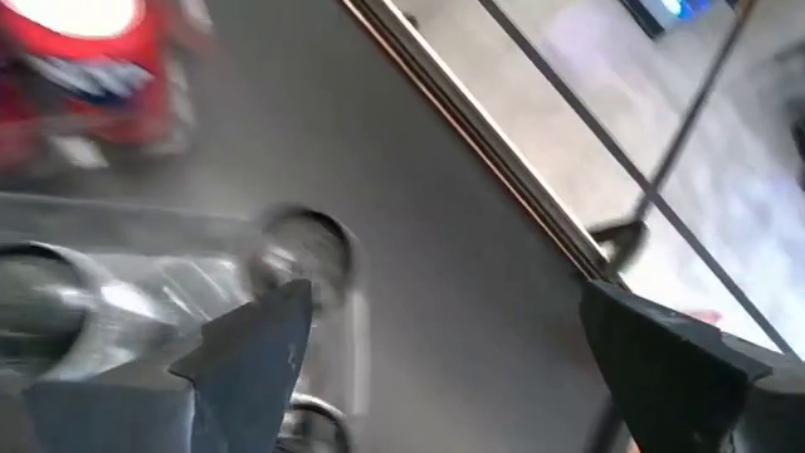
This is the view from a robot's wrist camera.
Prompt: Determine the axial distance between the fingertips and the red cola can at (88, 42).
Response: 141 mm.

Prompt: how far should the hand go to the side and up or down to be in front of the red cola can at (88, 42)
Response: 181 mm left, then 73 mm up.

